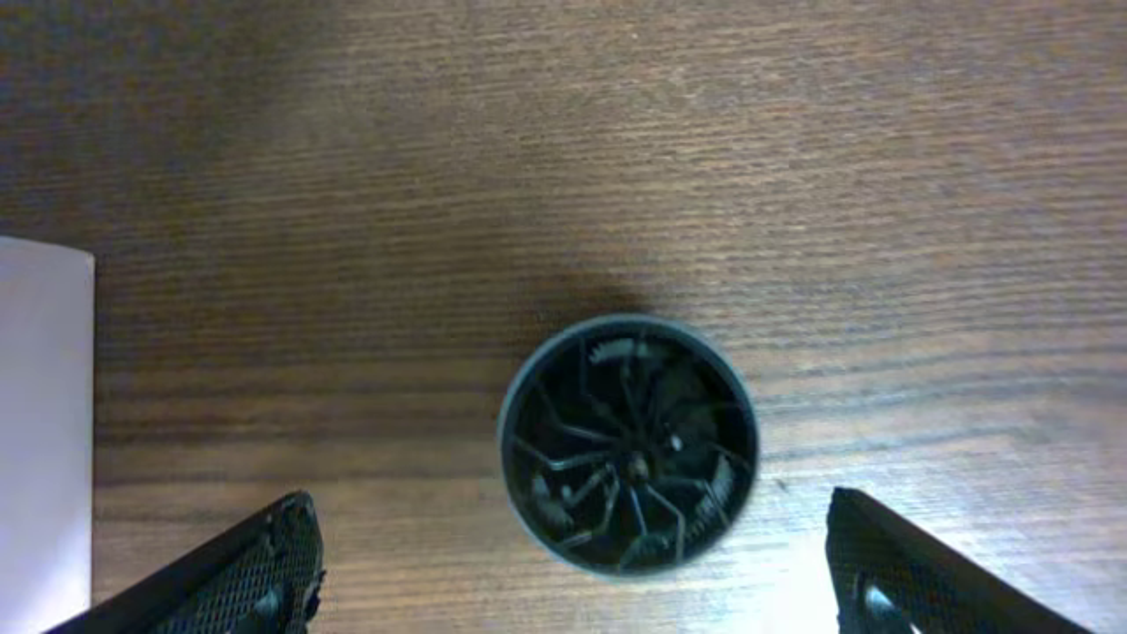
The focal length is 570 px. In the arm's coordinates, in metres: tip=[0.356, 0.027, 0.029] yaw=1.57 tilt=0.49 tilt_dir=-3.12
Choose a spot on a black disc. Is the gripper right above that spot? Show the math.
Black disc: pixel (627, 420)
Where the gripper would land: (559, 498)
Offset right in the image: about 0.013 m
Offset up in the image: about 0.015 m
Image right, in the arm's axes = (cos(yaw), sin(yaw)) = (cos(1.57), sin(1.57)) = (0.001, 1.000)
Image up, in the arm's axes = (-sin(yaw), cos(yaw)) = (-1.000, 0.001)
Move = offset right * image right + offset up * image up = 0.013 * (0.001, 1.000) + 0.015 * (-1.000, 0.001) = (-0.015, 0.013) m
New position = tip + move = (0.356, 0.027) + (-0.015, 0.013) = (0.341, 0.040) m
Distance to move = sqrt((-0.015)^2 + 0.013^2) = 0.01985 m
Lined up (within 0.02 m)? 0.01985 < 0.02, so yes
